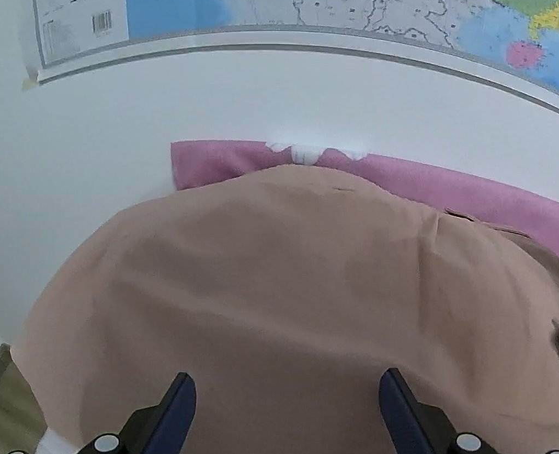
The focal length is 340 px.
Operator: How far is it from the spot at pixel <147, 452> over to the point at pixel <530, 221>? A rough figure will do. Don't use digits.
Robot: thirty-five centimetres
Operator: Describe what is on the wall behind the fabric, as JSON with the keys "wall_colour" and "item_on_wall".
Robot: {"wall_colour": "white", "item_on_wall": "map"}
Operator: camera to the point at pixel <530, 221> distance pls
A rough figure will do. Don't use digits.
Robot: twenty-seven centimetres
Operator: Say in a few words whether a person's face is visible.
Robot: No, no face is visible.
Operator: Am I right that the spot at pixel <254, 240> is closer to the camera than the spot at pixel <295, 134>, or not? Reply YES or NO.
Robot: YES
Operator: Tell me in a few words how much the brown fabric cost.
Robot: Can't tell from the photo.
